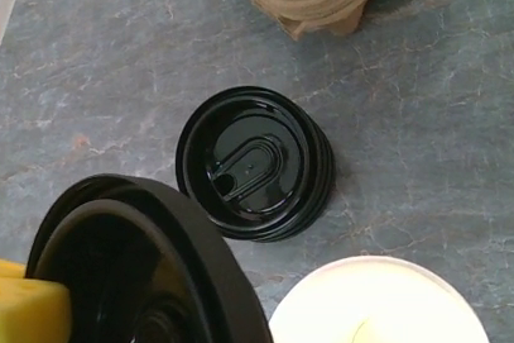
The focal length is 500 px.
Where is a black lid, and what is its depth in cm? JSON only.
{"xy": [254, 155], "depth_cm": 30.3}
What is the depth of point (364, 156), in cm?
31.6
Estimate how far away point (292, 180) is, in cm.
29.1
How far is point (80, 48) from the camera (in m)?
0.475
